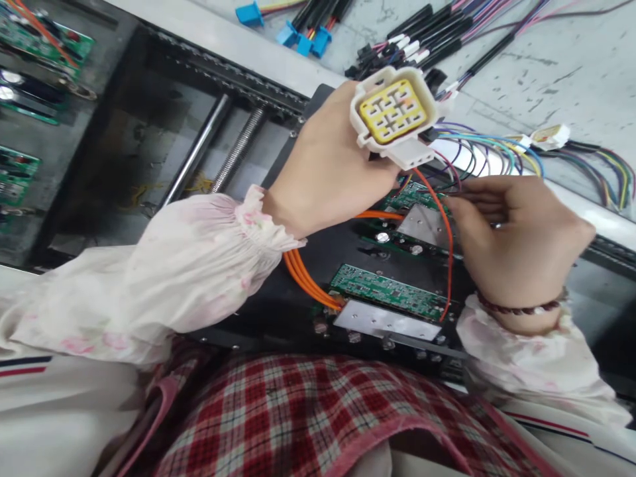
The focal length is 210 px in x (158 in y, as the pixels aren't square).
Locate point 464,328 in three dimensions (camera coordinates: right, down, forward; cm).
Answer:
(16.0, 13.0, 22.1)

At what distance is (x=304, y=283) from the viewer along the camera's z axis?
0.676 feet

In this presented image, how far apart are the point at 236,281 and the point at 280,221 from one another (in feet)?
0.157

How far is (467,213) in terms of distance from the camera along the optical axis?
0.161 m

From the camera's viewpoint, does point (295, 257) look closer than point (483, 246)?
No

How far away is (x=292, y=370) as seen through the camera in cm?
16.9

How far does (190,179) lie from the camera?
295mm

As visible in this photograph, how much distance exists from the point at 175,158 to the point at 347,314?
1.135ft

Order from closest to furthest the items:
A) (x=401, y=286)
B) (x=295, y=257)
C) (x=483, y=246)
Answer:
1. (x=483, y=246)
2. (x=295, y=257)
3. (x=401, y=286)

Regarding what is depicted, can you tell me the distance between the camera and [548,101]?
20.8 cm

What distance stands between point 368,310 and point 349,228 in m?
0.112

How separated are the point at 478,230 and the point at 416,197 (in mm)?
81

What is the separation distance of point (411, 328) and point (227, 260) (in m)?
0.208

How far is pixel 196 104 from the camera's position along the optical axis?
0.279 m

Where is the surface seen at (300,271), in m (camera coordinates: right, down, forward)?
(-0.017, 0.043, 0.204)

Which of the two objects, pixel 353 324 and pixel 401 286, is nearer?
pixel 353 324

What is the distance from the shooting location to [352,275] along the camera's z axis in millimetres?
230

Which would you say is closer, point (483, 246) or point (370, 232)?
point (483, 246)

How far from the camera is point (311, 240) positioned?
0.220 meters

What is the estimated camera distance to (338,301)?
217 mm

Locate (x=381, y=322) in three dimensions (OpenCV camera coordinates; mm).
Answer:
(64, 112, 209)

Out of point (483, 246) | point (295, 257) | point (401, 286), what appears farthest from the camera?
point (401, 286)

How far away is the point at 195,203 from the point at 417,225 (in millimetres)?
177
